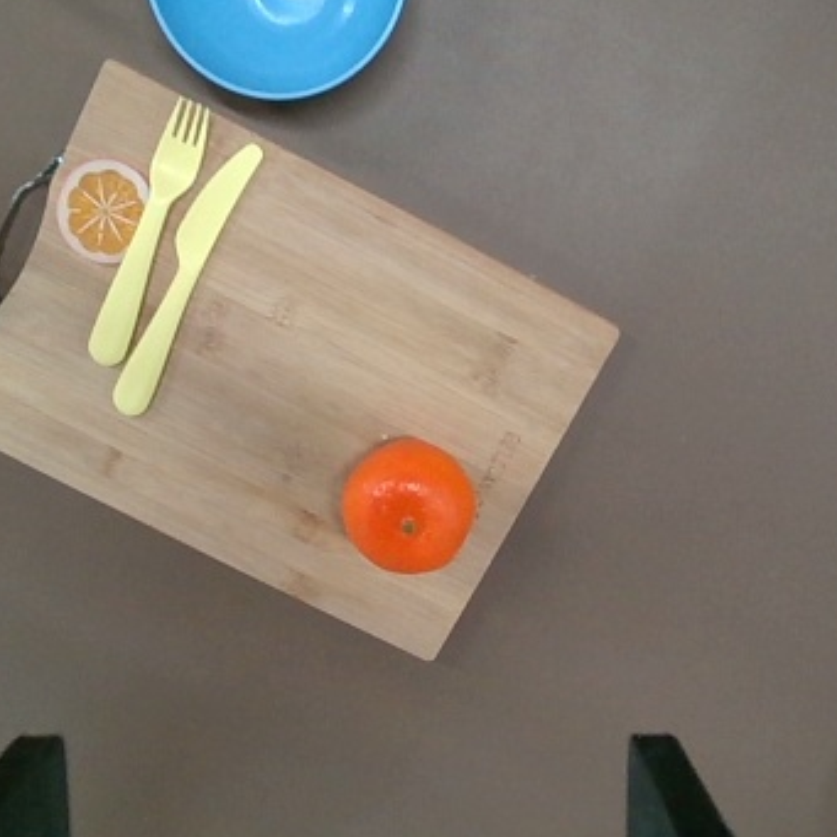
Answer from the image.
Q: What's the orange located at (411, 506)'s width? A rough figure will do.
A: 3 inches
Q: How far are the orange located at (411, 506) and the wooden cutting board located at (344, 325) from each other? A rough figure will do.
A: 5 inches
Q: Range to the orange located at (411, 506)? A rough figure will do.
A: 20 inches
